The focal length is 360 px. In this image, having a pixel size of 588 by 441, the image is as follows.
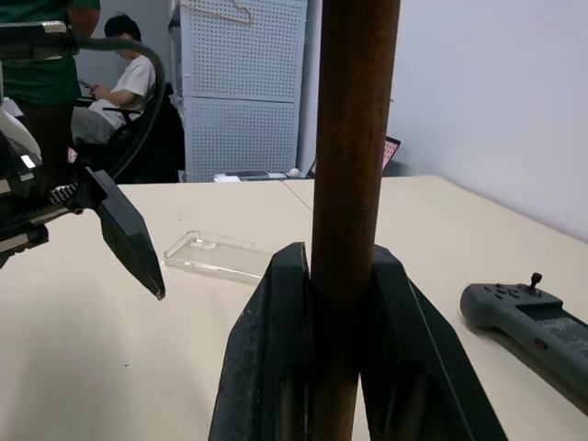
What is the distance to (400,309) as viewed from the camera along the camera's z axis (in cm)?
6.5

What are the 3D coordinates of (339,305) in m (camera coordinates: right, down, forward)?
(0.010, 0.017, 0.072)

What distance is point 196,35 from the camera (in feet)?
3.924

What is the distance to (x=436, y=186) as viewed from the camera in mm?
789

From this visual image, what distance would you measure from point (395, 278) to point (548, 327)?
1.067 feet

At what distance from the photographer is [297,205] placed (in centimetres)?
61.6

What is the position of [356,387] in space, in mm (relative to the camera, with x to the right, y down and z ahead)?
(15, 37, 79)

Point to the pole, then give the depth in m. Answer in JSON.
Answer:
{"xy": [354, 138], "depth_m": 0.063}

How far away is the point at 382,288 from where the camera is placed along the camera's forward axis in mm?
70

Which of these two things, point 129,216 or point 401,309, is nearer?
point 401,309

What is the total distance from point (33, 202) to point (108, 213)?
0.042 meters

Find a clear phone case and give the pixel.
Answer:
(216, 254)

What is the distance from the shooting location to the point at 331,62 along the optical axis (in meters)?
0.062

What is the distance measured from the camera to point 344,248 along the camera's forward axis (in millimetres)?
68

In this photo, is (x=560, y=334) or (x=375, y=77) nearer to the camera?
(x=375, y=77)

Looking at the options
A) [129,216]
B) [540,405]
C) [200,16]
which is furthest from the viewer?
[200,16]

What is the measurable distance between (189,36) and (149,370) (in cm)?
119.9

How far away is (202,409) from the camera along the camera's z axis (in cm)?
23.6

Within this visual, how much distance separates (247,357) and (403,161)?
96.6 centimetres
